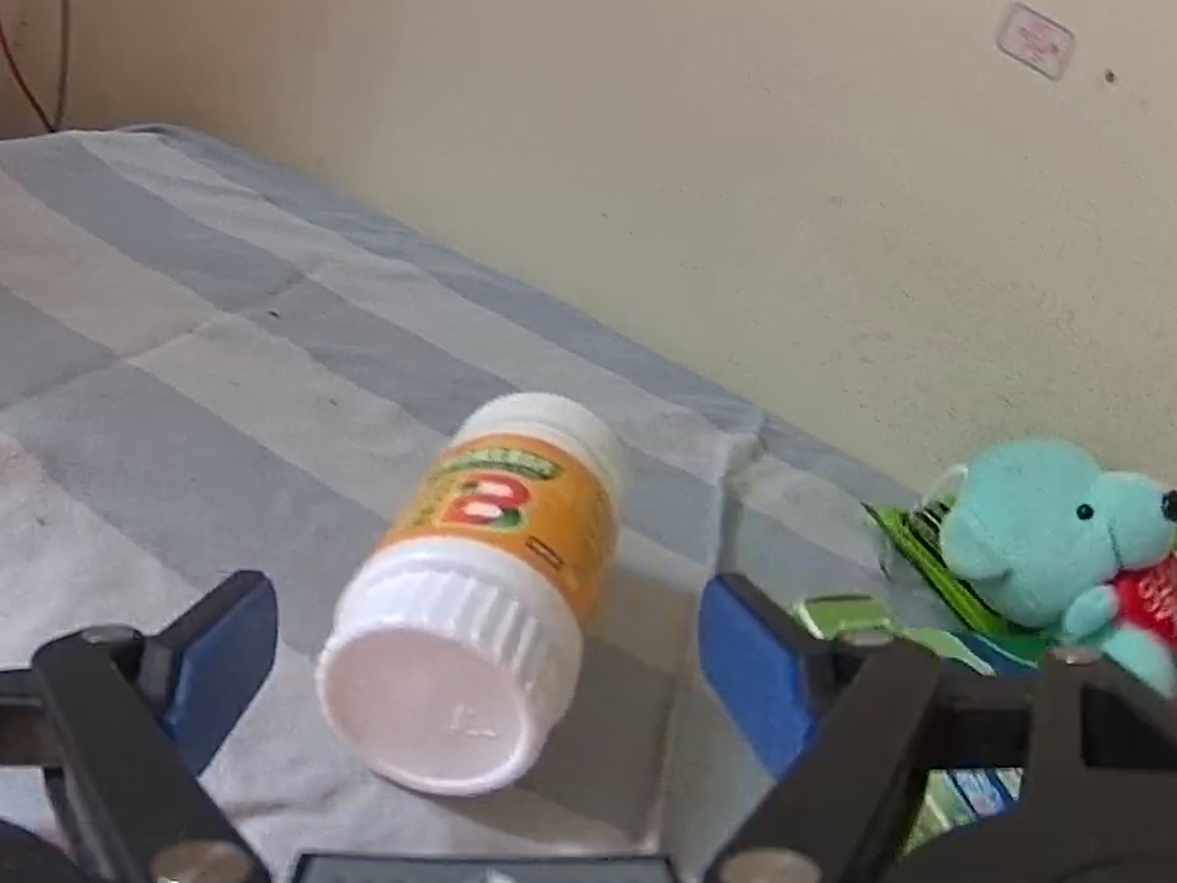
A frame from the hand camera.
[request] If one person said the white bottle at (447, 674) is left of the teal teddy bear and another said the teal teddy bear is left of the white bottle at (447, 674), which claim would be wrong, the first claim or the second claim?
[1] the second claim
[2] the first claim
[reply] 1
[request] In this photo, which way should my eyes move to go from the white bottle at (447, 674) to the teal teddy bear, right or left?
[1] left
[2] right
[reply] 2
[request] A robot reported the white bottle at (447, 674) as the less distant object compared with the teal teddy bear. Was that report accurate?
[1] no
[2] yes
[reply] 2
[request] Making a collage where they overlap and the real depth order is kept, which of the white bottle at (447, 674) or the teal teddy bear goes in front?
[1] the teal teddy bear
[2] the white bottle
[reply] 2
